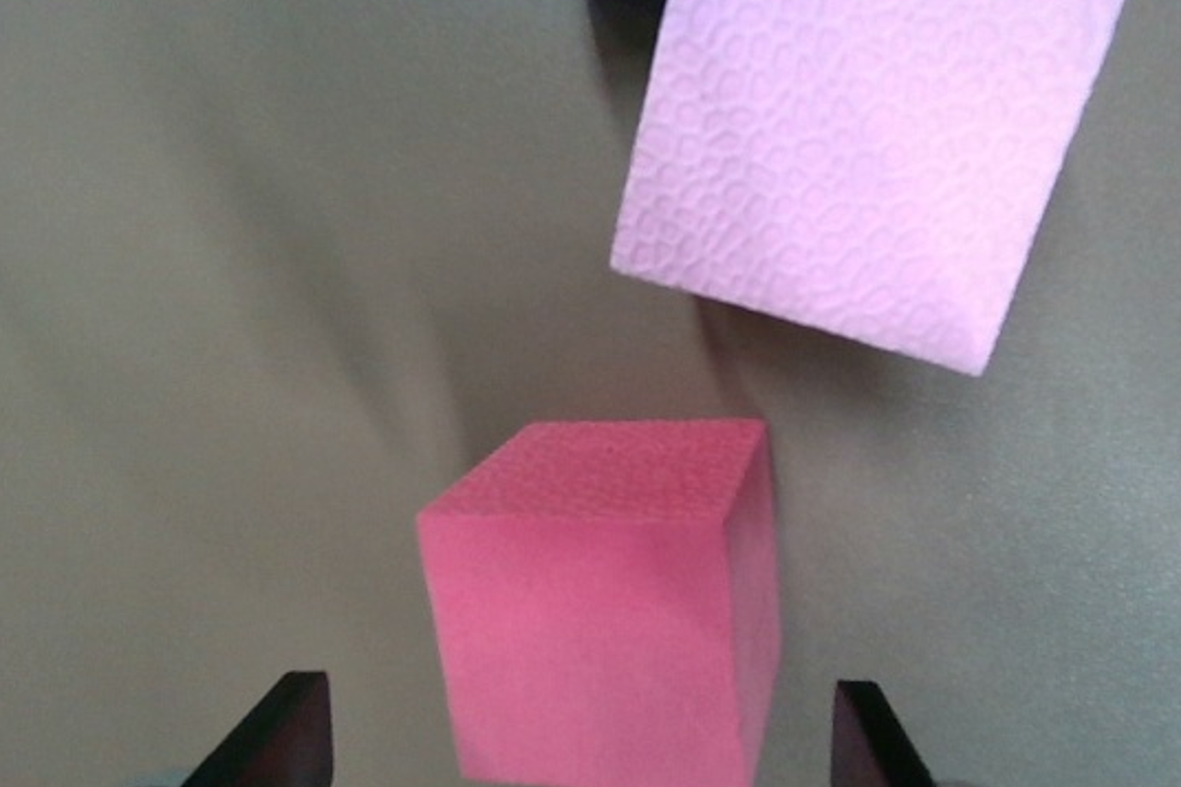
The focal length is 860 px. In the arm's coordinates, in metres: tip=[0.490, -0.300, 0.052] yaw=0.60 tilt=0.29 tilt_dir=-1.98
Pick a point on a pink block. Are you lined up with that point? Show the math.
Pink block: at (602, 556)
Where the gripper would land: (583, 721)
Offset right in the image ≈ 0.005 m
Offset up in the image ≈ 0.035 m
Image right, in the arm's axes = (cos(yaw), sin(yaw)) = (cos(0.60), sin(0.60)) = (0.825, 0.565)
Image up, in the arm's axes = (-sin(yaw), cos(yaw)) = (-0.565, 0.825)
Move = offset right × image right + offset up × image up = 0.005 × (0.825, 0.565) + 0.035 × (-0.565, 0.825) = (-0.016, 0.032) m
Goal = tip + move = (0.490, -0.300) + (-0.016, 0.032) = (0.474, -0.268) m
Distance to move = √((-0.016)² + 0.032²) = 0.036 m
Lined up (within 0.02 m)? 0.036 ≥ 0.02, so no
